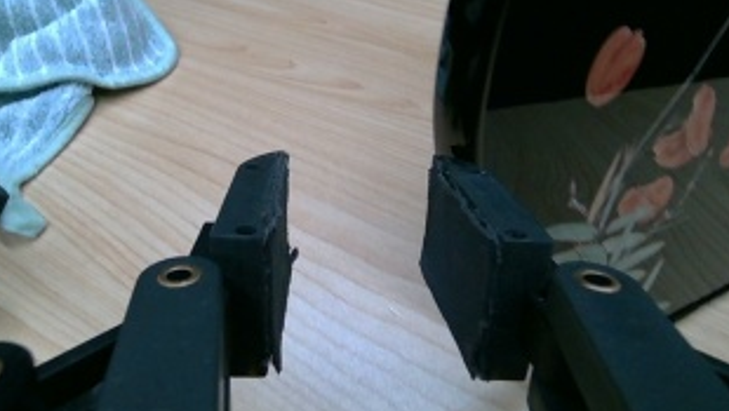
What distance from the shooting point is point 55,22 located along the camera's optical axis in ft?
0.918

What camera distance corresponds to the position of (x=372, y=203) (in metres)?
0.237

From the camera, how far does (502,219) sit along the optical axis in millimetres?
83

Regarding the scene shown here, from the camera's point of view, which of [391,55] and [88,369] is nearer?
[88,369]

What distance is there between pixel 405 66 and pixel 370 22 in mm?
66

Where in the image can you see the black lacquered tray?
(645, 111)

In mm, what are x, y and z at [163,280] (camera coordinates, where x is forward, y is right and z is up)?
(68, -27, -10)

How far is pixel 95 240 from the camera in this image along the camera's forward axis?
21.5cm

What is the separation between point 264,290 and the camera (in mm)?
76

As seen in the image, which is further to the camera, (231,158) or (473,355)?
(231,158)

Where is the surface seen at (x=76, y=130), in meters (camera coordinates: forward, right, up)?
(0.266, -0.159, 0.041)

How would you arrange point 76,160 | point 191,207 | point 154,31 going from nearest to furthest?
point 191,207 → point 76,160 → point 154,31

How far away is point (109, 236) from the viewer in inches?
8.53

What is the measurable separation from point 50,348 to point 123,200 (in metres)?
0.076

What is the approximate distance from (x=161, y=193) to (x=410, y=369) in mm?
140

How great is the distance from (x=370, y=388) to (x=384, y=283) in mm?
44

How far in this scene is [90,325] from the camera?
7.32 inches

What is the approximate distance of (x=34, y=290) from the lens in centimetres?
19.6
